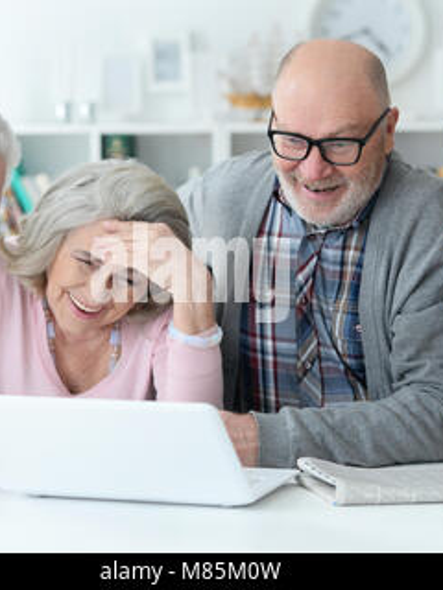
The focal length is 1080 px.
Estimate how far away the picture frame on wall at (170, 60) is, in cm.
434.0
